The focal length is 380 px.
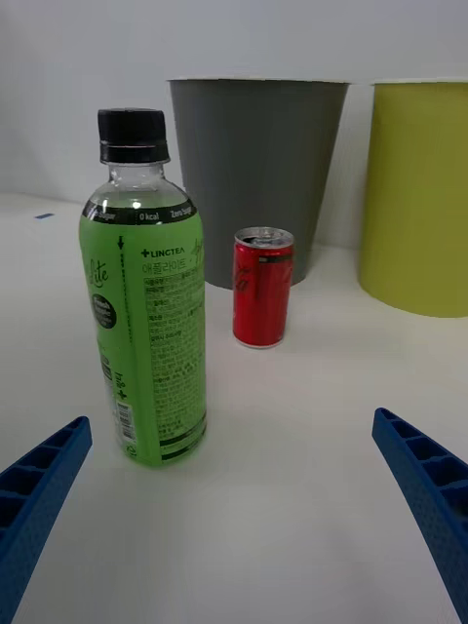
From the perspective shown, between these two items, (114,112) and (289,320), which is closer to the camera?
(114,112)

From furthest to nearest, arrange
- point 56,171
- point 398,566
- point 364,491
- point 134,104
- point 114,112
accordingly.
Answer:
point 56,171 > point 134,104 > point 364,491 > point 398,566 > point 114,112

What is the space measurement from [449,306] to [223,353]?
255 millimetres

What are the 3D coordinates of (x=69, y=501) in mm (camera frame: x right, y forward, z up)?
(-98, 228, -114)

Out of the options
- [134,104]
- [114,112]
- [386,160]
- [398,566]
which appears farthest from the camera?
[134,104]

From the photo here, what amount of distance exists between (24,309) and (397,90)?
441 millimetres

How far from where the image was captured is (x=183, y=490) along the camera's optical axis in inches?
9.28

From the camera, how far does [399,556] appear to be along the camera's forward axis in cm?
20.4

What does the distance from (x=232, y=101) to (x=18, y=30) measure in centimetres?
61.7

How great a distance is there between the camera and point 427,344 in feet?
1.237

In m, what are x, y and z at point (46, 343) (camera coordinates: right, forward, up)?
(-0.181, 0.369, -0.030)

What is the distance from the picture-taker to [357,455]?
260mm

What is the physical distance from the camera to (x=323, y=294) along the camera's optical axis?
1.528 feet

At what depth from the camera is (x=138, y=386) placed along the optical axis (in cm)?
21.2

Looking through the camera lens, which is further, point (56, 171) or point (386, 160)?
point (56, 171)

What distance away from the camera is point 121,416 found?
9.08 inches

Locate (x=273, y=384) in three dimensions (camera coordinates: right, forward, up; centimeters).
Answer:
(3.4, 32.3, -6.1)

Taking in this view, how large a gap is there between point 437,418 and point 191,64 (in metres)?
0.596

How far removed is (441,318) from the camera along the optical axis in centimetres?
42.3

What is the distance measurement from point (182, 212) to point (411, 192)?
28.8 cm

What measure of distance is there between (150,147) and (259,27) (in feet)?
1.588

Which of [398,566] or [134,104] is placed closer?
[398,566]

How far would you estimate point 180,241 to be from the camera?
0.181 meters
